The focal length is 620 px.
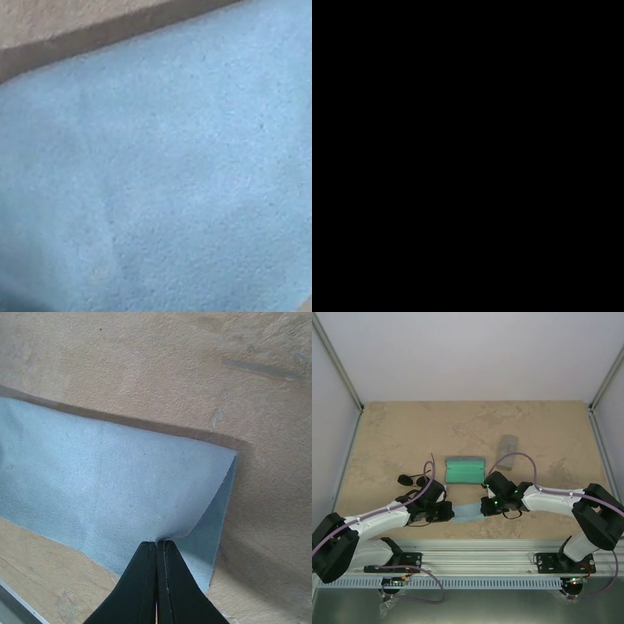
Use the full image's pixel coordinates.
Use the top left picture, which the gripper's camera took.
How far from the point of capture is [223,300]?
12.9cm

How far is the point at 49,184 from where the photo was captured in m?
0.100

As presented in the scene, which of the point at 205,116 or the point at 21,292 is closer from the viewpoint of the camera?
the point at 21,292

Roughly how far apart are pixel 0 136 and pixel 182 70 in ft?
0.124

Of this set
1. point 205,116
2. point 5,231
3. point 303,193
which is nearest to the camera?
point 5,231

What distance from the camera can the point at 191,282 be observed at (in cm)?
12.3

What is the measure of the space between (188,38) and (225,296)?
5.2cm

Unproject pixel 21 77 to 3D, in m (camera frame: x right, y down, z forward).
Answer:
(-0.022, -0.013, 0.098)

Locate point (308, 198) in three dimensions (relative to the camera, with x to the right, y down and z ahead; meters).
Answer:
(0.033, 0.009, 0.144)

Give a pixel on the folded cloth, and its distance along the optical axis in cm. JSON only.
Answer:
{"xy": [223, 152], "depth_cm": 12.5}

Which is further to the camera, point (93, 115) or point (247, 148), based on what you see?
point (247, 148)

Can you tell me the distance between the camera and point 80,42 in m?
0.105

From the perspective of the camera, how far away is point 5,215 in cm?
9.5

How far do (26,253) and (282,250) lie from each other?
0.209ft

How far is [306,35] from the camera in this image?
0.136 meters

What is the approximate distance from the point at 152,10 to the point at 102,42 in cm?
1.2

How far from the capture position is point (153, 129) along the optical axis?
11.3 centimetres

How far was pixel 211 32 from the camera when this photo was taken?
0.389ft
